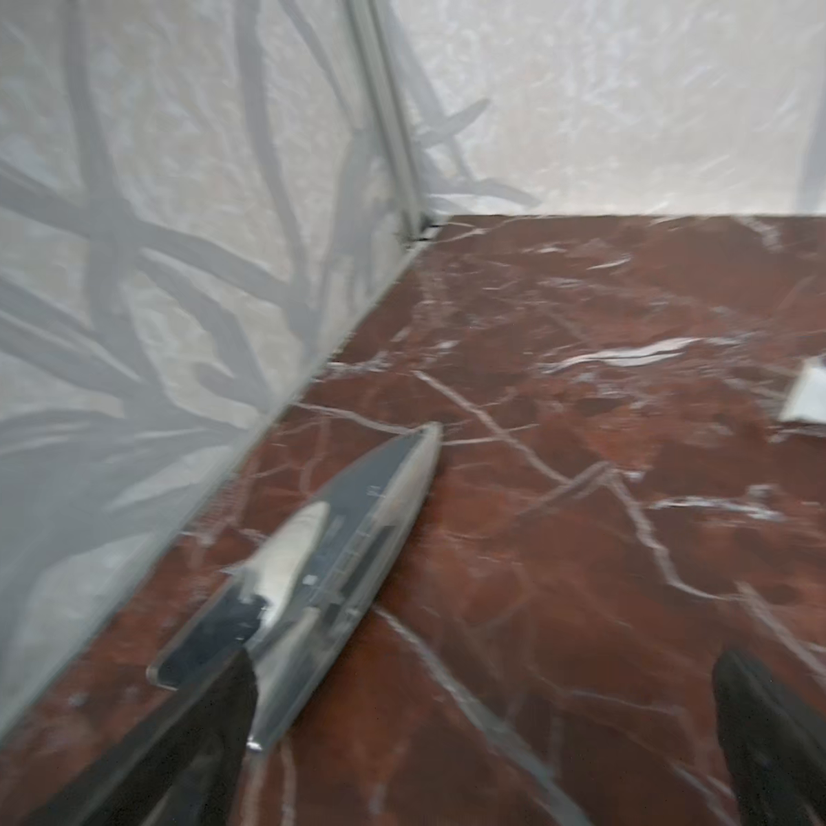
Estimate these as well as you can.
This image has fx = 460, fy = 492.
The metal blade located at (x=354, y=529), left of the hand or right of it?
left

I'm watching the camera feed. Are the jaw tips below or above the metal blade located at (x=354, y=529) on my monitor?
below

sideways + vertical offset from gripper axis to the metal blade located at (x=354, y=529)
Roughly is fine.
left by 6 centimetres / down by 6 centimetres

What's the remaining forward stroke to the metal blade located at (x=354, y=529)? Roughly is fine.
about 12 centimetres

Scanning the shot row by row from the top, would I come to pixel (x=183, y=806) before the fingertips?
no

